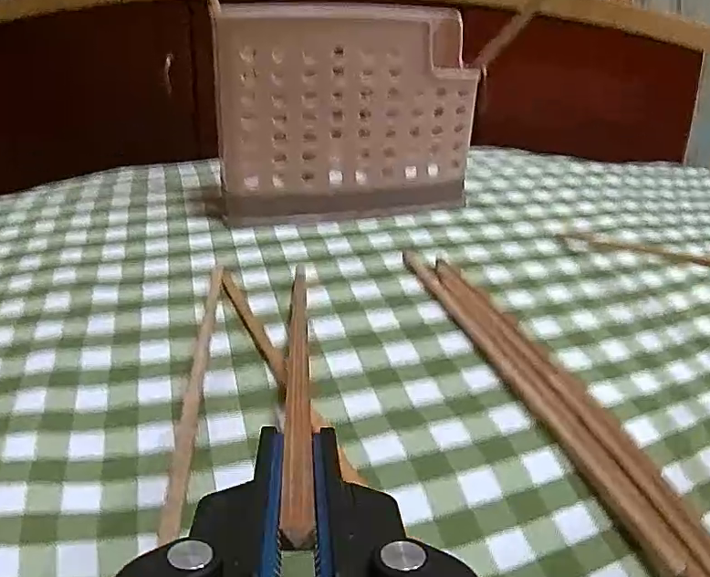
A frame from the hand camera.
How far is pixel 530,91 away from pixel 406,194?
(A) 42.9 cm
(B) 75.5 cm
(A) 42.9 cm
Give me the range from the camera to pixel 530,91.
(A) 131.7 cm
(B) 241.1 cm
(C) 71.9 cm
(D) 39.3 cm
(C) 71.9 cm
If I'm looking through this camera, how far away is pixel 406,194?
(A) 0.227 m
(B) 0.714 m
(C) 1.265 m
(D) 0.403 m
(D) 0.403 m
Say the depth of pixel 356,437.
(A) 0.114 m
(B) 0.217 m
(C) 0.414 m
(B) 0.217 m
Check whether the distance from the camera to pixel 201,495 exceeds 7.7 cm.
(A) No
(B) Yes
(B) Yes
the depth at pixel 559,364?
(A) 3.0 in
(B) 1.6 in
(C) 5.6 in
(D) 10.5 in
(D) 10.5 in
